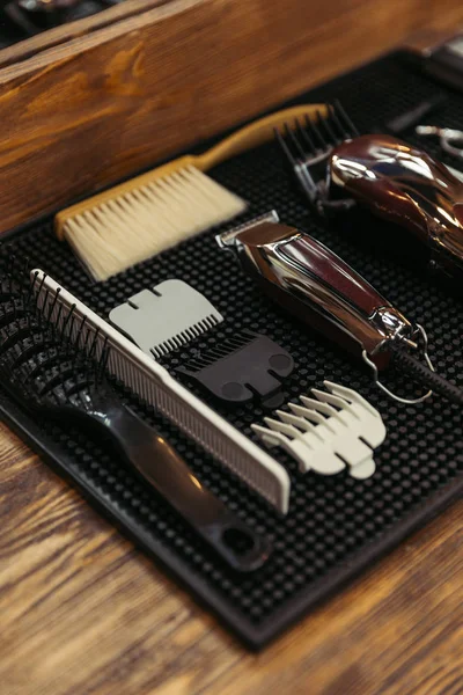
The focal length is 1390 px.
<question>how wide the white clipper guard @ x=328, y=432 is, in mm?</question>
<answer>45 mm</answer>
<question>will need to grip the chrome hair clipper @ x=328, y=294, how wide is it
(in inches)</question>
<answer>1.4 in</answer>
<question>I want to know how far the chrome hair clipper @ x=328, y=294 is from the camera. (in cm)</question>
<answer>71.6 cm</answer>
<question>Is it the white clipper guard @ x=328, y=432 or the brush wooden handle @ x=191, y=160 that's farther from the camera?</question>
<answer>the brush wooden handle</answer>
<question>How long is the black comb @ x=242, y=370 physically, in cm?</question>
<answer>5.9 cm</answer>
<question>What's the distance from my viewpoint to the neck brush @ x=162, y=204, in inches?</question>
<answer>32.7 in</answer>
